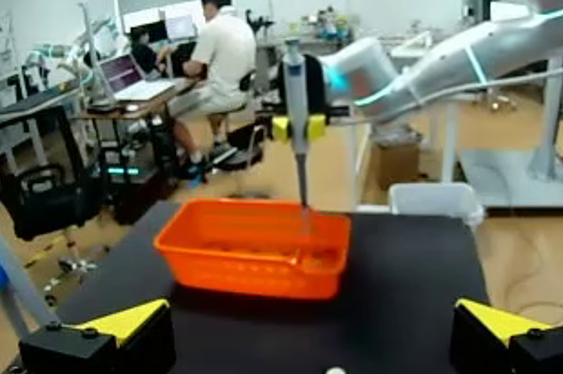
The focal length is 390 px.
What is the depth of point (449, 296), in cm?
53.4
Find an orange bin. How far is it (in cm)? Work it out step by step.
Location: (231, 233)
Edges: (155, 240), (345, 254)
Size in pixels = √((345 - 155)² + (254 - 240)²) = 191 px
Actual size ≈ 31.8 cm
Distance from the camera = focal length × actual size / size in pixels = 390 × 31.8 / 191 = 64.9 cm
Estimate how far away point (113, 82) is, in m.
2.082
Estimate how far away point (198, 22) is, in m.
5.407
